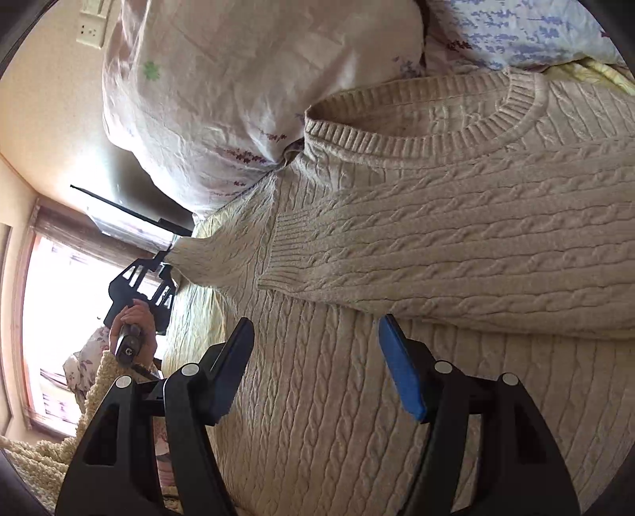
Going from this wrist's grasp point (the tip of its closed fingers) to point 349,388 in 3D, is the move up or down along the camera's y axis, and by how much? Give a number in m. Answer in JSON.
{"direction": "down", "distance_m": 0.038}

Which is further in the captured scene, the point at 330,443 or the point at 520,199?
the point at 330,443

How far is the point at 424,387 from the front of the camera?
6.5cm

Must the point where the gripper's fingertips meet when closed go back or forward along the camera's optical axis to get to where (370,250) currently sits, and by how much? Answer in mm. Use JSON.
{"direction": "forward", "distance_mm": 24}

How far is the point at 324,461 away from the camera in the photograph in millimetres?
110

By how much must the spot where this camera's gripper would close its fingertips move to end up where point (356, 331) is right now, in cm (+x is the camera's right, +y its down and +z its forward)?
(2.2, 0.7, 0.9)

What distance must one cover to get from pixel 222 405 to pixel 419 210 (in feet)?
0.467

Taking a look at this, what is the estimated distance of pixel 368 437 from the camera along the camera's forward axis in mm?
103

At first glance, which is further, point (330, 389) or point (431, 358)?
point (330, 389)

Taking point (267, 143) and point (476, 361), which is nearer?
point (476, 361)

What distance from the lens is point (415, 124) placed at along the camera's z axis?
0.572ft

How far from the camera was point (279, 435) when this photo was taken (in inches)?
5.52

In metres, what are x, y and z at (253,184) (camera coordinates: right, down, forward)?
(-0.097, -0.112, 0.353)

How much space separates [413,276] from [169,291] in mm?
378

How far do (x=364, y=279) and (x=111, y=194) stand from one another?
1.204 metres

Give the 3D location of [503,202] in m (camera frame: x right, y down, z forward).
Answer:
(0.101, -0.030, 0.102)

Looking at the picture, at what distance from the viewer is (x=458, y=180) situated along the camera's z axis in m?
0.126

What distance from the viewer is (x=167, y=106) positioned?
0.664 ft

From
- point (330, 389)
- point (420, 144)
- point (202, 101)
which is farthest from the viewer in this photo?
point (202, 101)

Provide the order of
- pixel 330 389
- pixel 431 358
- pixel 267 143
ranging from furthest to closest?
1. pixel 267 143
2. pixel 330 389
3. pixel 431 358

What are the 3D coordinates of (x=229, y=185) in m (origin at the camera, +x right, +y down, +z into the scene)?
(-0.134, -0.112, 0.348)

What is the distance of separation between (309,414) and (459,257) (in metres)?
0.129

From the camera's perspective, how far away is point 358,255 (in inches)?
6.23

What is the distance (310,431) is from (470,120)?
24.3cm

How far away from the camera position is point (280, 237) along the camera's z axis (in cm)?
24.0

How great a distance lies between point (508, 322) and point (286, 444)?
0.510 feet

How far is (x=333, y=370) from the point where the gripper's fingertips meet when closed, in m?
0.033
